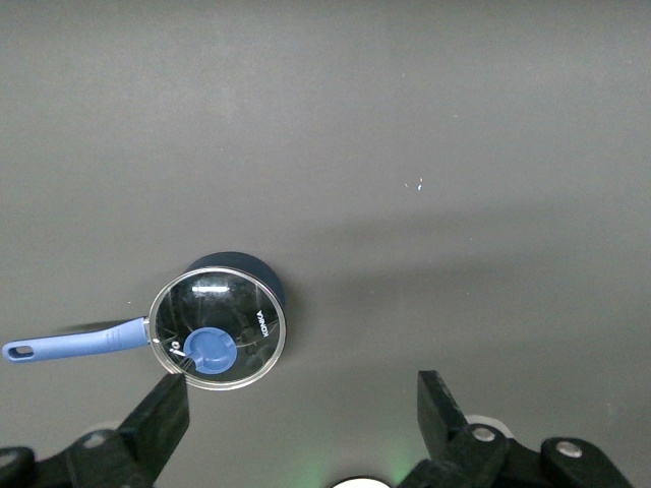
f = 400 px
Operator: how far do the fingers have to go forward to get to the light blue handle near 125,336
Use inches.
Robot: 13.2 in from the fingertips.
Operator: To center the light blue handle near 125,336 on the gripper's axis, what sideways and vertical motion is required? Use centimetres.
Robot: Move 25.3 cm left and 8.1 cm down.
